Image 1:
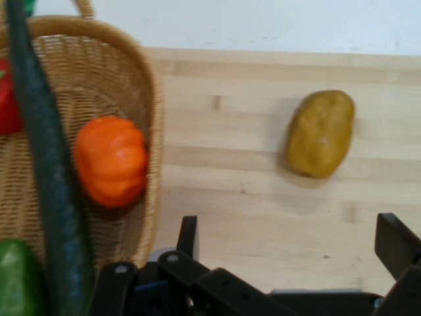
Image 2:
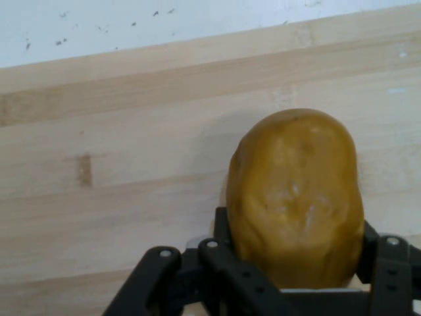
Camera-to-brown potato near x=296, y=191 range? 5.6 inches.
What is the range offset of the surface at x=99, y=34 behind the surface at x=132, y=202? 2.5 inches.
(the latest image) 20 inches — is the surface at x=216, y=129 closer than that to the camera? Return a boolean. True
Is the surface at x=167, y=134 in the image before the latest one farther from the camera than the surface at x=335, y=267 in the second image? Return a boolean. True
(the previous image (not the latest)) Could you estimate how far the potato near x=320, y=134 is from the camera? 14.4 inches.
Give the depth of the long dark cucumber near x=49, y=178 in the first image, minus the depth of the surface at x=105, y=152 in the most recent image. 4.7 inches.
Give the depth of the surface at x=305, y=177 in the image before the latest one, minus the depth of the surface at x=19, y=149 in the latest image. 6.2 inches.
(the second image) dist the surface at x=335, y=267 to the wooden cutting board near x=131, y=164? 5.3 inches.
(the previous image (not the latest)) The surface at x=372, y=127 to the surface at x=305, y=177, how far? 3.7 inches.
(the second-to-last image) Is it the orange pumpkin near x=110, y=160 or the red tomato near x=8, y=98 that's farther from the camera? The red tomato.
